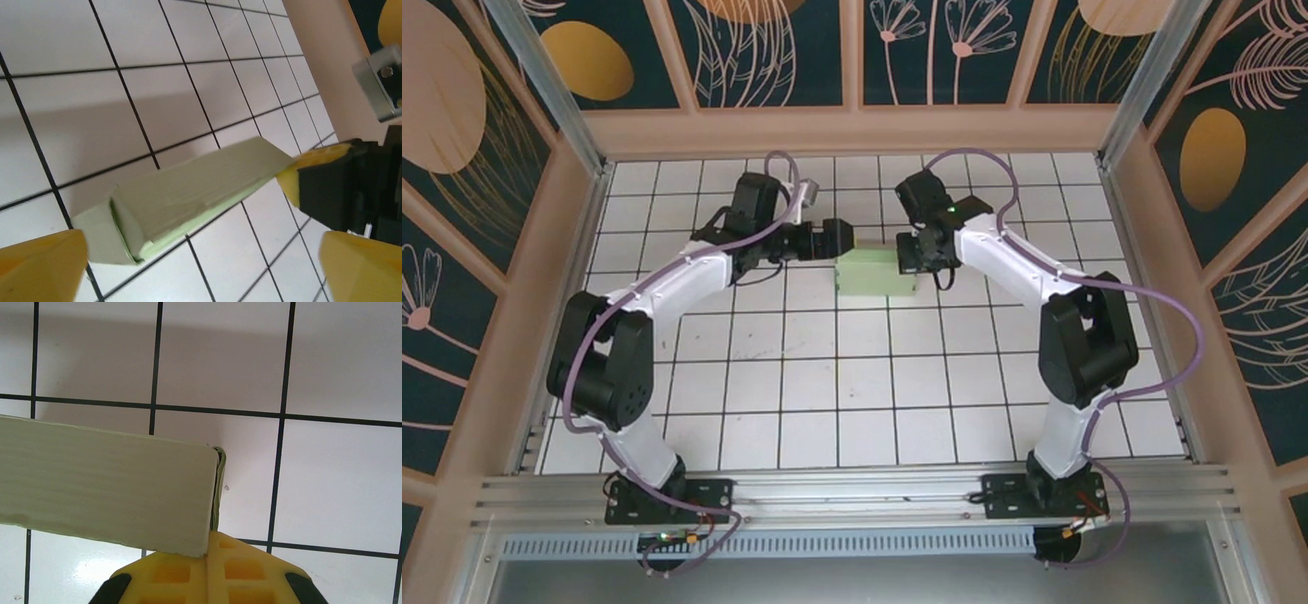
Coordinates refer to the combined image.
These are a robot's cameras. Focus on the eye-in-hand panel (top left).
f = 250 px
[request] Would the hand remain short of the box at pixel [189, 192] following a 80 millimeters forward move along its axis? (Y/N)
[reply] N.
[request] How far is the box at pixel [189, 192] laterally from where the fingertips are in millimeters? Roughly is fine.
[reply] Approximately 8 millimeters left.
